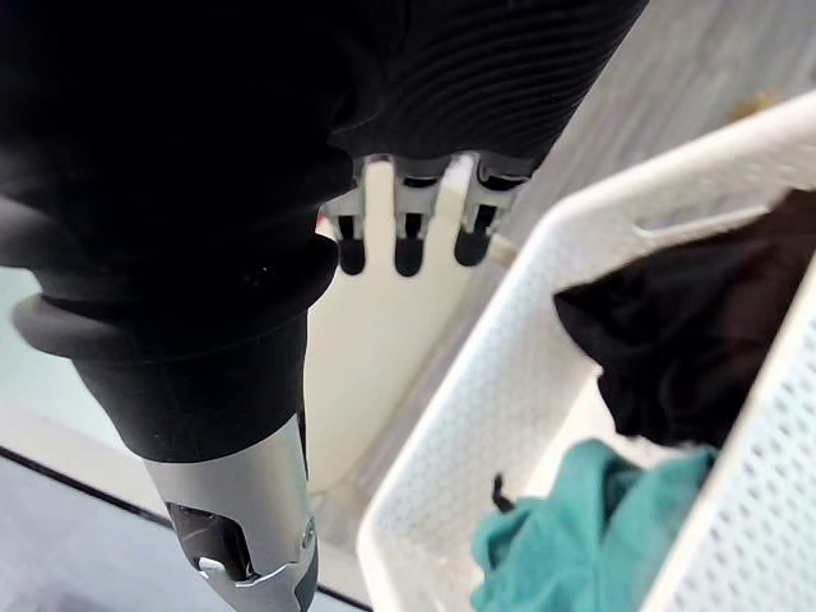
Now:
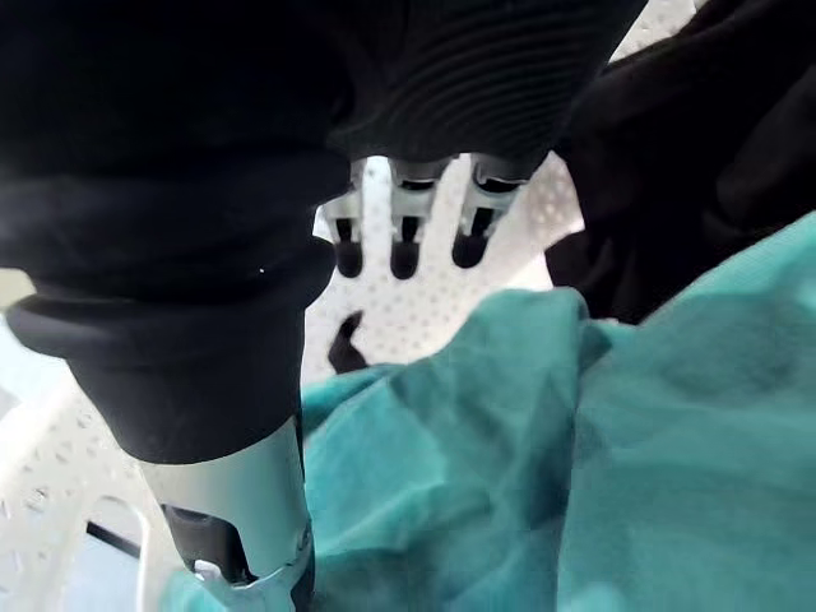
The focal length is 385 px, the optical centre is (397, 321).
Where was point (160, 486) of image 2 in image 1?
on the gripper
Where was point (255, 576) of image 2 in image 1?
on the gripper
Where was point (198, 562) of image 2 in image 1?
on the gripper
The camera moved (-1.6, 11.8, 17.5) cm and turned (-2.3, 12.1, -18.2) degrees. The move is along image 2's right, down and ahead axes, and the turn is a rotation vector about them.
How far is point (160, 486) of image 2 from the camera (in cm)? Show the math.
Match in image 1: it moves with the camera, so can't triangulate
Depth by eye ≈ 6.5 cm
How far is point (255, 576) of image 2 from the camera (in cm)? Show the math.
Match in image 1: it moves with the camera, so can't triangulate
Depth by eye ≈ 7.7 cm
